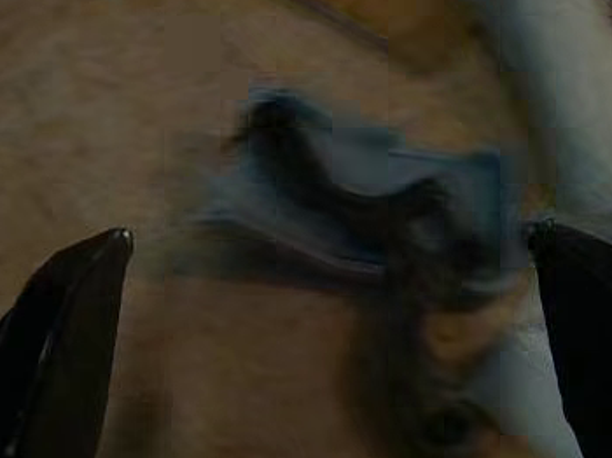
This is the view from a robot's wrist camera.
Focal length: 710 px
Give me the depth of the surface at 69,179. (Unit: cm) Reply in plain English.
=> Maybe 19.9 cm.
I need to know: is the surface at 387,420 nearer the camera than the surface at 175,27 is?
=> yes
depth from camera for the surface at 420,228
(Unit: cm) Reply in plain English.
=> That's 18.2 cm.
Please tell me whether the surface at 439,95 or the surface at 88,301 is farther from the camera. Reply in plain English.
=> I think the surface at 439,95.
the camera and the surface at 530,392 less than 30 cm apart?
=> yes
